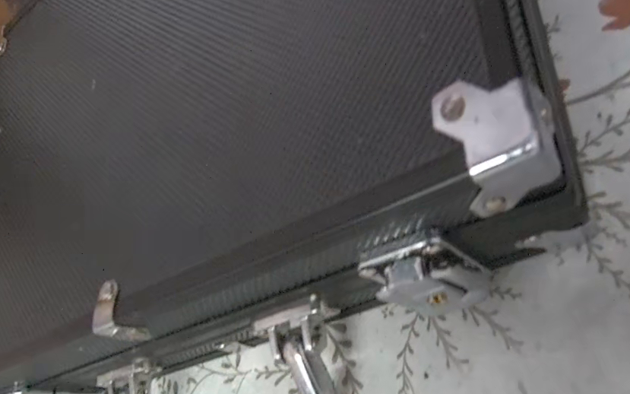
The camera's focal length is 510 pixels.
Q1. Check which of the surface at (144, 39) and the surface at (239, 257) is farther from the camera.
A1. the surface at (144, 39)

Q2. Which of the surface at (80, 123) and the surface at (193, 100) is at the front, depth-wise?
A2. the surface at (193, 100)

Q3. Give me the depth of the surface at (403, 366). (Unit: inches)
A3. 6.7 in

